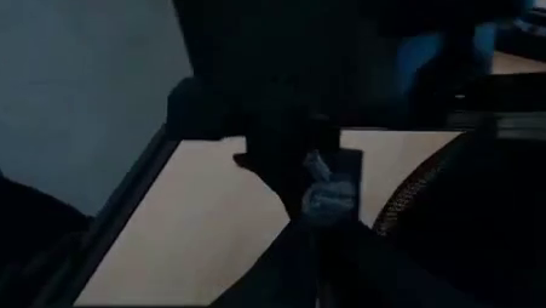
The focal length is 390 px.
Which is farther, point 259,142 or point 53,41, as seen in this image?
point 53,41

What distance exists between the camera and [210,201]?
26.9 cm

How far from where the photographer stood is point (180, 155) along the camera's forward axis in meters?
0.294

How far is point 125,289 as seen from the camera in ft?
0.752

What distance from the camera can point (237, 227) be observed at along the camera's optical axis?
0.845ft

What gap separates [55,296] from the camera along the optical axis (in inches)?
8.77

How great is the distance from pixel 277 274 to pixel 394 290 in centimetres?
2.0

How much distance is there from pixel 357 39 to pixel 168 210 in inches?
8.46

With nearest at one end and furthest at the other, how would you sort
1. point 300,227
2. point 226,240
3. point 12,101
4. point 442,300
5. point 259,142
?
point 442,300 → point 300,227 → point 259,142 → point 226,240 → point 12,101

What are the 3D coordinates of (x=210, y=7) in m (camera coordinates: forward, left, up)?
(0.083, 0.013, 0.030)

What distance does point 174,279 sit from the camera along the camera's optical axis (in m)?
0.234

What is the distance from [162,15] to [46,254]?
1.793 meters

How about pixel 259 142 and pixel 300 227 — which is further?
pixel 259 142

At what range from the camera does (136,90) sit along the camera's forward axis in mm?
1530

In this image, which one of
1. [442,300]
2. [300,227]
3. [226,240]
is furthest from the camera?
[226,240]

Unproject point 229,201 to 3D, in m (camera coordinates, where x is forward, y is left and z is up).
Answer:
(0.270, 0.029, -0.033)

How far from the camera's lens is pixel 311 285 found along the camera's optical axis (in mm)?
65

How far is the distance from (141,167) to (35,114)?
1393mm

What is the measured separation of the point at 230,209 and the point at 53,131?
1.351 m

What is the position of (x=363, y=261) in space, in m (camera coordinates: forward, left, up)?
(0.074, -0.017, -0.020)

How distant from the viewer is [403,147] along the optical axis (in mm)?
306

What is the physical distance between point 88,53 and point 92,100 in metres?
0.287

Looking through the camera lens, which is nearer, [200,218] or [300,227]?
[300,227]
